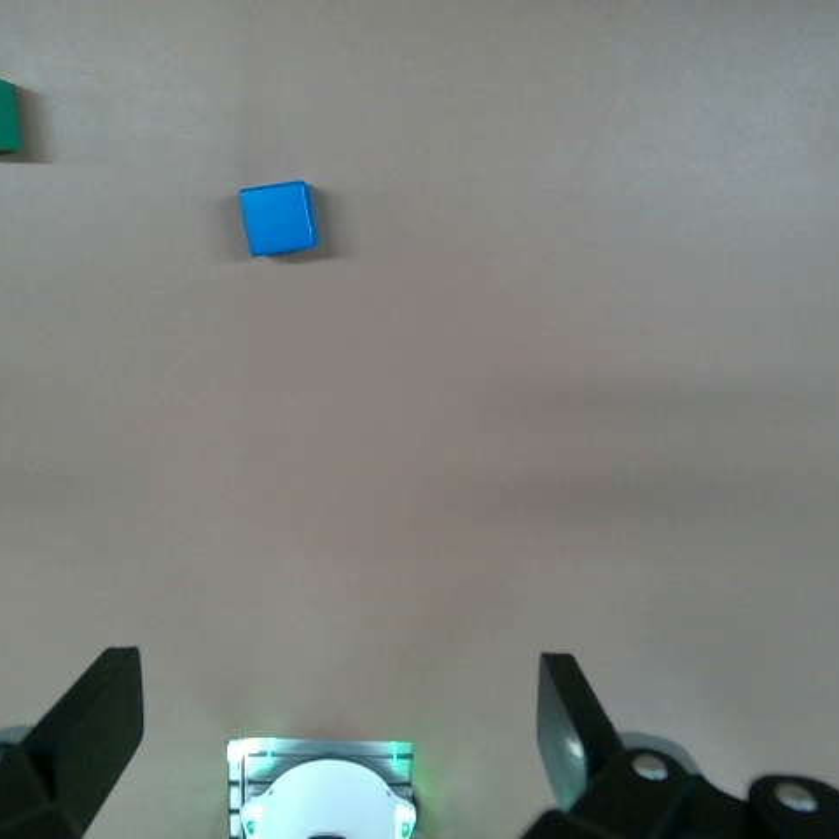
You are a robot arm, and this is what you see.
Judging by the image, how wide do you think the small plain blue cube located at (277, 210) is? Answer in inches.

About 2.1 in.

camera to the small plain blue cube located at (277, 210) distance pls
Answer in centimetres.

About 50.7 cm.

